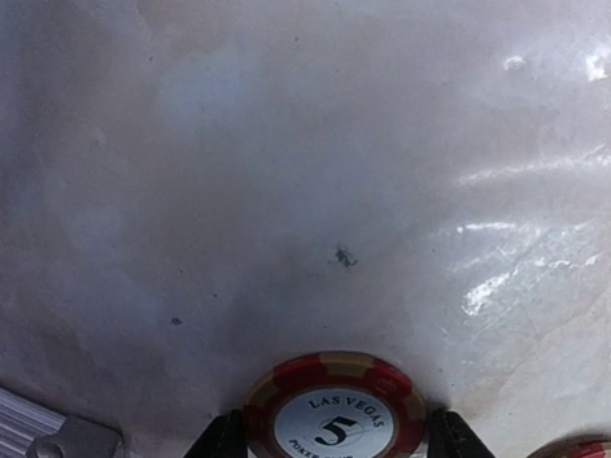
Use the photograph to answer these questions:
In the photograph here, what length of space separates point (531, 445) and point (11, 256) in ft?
0.430

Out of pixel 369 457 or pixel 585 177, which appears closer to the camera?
pixel 585 177

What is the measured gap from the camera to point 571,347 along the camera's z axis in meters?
0.086

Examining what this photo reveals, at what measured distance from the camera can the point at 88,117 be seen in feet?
0.249

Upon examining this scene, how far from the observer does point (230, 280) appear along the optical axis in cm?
8.5

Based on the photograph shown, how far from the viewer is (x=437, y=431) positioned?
3.39 inches

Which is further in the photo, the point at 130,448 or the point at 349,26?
the point at 130,448

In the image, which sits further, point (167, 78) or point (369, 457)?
point (369, 457)

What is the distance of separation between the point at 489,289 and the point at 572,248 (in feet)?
0.061

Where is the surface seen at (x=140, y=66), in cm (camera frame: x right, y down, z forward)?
(-2.9, -2.8, 7.2)

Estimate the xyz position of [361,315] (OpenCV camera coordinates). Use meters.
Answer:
(0.010, 0.017, 0.086)

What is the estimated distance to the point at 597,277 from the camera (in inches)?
3.15

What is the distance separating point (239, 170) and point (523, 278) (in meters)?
0.057

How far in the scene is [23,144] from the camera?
0.079 meters

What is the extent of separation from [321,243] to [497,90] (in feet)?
0.133

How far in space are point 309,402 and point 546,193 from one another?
0.062 metres

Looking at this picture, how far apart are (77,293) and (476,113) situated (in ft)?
0.282

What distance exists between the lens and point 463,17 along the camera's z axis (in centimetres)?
6.6

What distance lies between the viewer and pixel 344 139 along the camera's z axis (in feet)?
0.245

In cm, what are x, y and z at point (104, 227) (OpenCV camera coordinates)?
(-3.9, 0.0, 8.3)

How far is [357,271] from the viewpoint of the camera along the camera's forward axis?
0.083 metres
